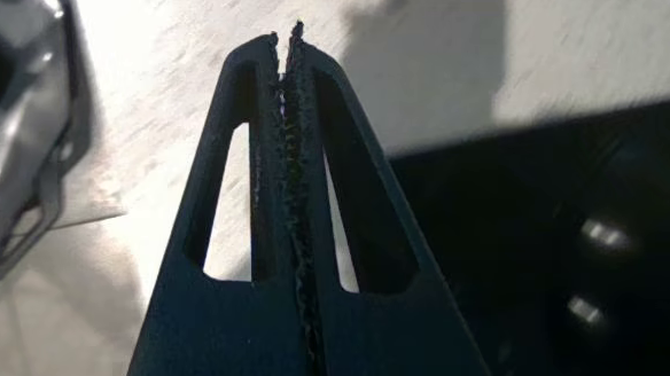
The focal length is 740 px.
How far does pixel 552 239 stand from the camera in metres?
0.371

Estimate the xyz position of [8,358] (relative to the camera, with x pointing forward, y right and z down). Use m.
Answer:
(1.164, -0.529, 0.278)

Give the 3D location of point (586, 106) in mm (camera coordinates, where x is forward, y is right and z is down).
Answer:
(366, 115, -40)

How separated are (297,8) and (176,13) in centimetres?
5.5

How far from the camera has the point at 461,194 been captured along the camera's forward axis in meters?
0.357

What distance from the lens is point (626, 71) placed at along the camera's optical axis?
365 mm

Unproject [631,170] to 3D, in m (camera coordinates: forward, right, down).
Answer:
(0.373, 0.135, -0.010)

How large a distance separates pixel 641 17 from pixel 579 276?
124 mm

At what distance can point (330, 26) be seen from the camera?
0.334m

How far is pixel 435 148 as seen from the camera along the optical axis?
352mm

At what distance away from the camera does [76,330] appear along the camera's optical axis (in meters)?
1.182

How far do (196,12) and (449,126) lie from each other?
12.8cm

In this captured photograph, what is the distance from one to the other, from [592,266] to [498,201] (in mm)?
56

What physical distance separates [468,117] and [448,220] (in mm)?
49

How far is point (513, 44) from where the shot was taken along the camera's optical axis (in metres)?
0.352

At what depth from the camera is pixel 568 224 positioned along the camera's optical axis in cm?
37.1

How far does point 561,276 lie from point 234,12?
197 mm

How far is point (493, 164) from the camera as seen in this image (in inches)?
14.10
